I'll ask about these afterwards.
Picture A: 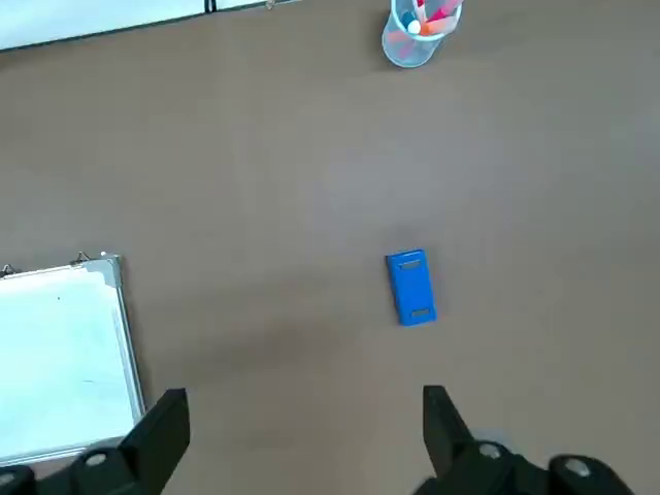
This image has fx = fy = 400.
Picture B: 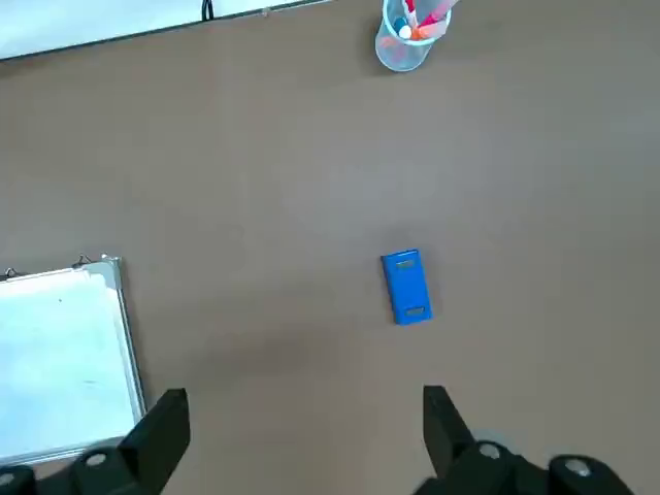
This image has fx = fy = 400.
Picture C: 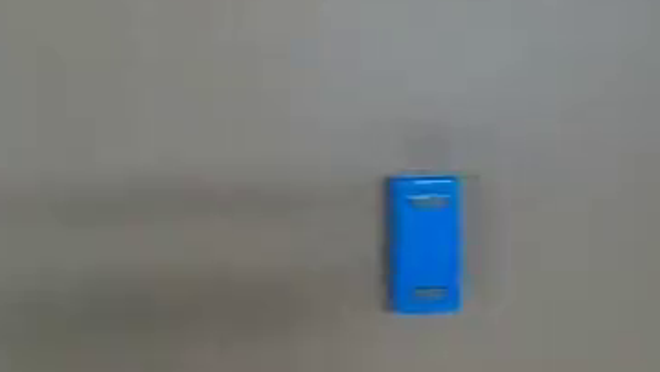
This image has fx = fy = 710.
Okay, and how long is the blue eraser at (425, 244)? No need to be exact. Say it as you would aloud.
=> eleven centimetres
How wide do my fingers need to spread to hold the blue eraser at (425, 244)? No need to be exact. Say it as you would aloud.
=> six centimetres
